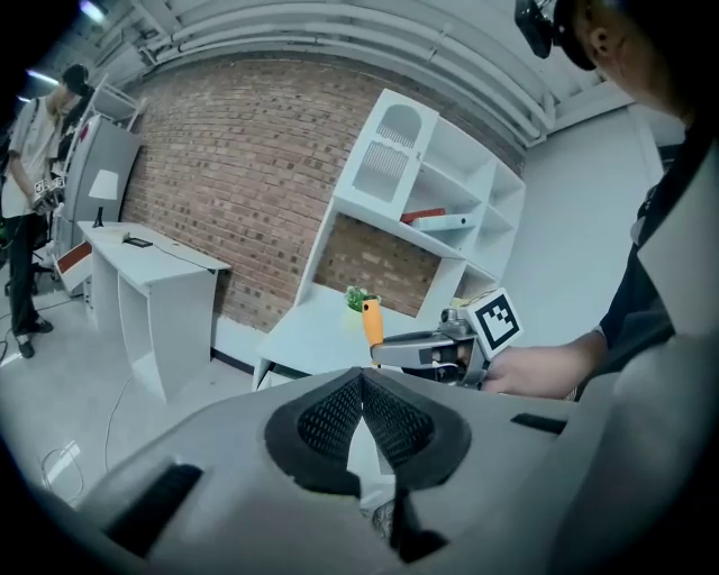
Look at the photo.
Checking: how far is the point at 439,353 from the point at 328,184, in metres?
Around 1.042 metres, point to point.

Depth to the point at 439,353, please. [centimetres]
18.7 centimetres or so.

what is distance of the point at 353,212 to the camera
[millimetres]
It's 832 millimetres away.

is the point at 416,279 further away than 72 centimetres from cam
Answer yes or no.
yes

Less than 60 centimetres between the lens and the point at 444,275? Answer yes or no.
no

